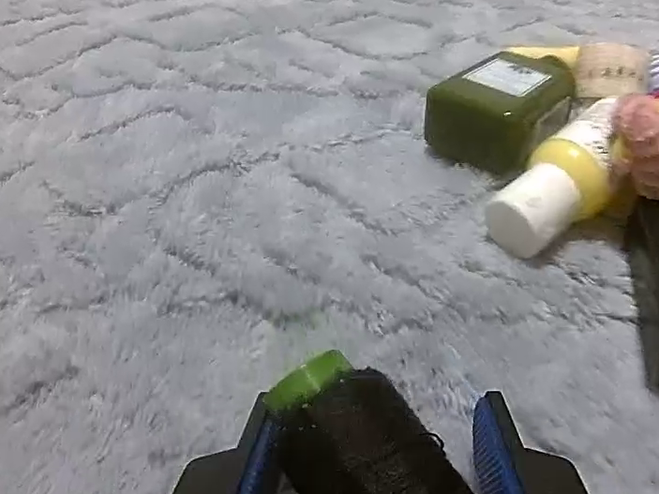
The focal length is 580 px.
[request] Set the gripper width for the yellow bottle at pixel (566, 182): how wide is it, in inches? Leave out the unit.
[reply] 1.1
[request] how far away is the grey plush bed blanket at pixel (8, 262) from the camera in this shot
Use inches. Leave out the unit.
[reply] 6.5
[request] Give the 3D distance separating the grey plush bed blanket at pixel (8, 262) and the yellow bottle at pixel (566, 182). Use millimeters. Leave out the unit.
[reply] 186
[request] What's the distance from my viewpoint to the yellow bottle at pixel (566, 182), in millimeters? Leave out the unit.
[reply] 179
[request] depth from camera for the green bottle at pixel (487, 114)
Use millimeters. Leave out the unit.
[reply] 199
